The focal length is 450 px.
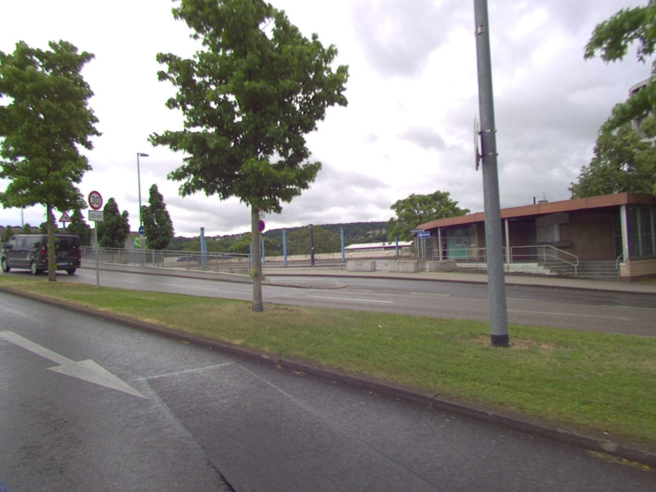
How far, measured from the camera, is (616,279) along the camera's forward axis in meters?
20.1

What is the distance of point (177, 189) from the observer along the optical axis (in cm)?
915

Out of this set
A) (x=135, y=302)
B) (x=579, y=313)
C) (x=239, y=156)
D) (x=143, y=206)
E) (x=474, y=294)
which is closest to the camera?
(x=239, y=156)

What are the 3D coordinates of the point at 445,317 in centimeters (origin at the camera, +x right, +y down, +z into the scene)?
(278, 165, 1065)

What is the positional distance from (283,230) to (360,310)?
42073 millimetres

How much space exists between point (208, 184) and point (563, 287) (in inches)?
618

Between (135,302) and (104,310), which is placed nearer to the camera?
(104,310)

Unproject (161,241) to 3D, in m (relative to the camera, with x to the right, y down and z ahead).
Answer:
(-10.19, -0.27, 27.62)

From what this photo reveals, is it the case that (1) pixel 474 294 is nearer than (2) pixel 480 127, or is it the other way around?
(2) pixel 480 127

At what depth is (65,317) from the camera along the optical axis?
8.79 metres

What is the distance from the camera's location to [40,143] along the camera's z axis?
1392 centimetres

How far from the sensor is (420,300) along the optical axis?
1457 cm

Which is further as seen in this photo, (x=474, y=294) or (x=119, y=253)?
(x=119, y=253)

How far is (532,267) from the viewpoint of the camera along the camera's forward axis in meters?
23.6

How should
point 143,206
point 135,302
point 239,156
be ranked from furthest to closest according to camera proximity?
point 143,206, point 135,302, point 239,156

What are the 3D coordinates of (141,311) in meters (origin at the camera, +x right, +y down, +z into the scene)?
(-3.69, 1.25, 8.92)

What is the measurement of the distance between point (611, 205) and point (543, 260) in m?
7.62

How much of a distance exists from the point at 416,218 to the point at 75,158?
158 feet

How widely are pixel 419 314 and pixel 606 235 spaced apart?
19.0m

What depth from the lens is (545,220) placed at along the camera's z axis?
2580cm

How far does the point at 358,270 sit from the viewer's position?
2813cm

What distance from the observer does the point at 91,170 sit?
604 inches

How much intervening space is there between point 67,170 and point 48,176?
96cm
